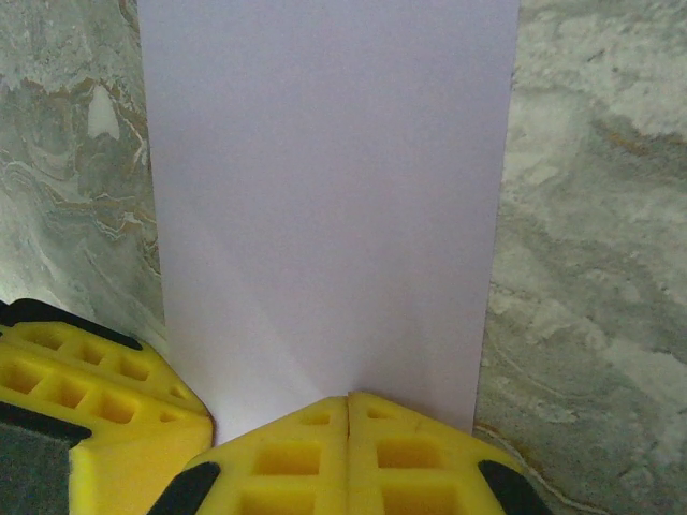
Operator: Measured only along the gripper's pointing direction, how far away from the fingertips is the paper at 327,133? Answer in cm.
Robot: About 2.3cm, forward only.
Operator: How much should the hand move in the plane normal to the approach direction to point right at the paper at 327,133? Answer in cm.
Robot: Move the gripper 0.5cm to the left and 5.8cm up.
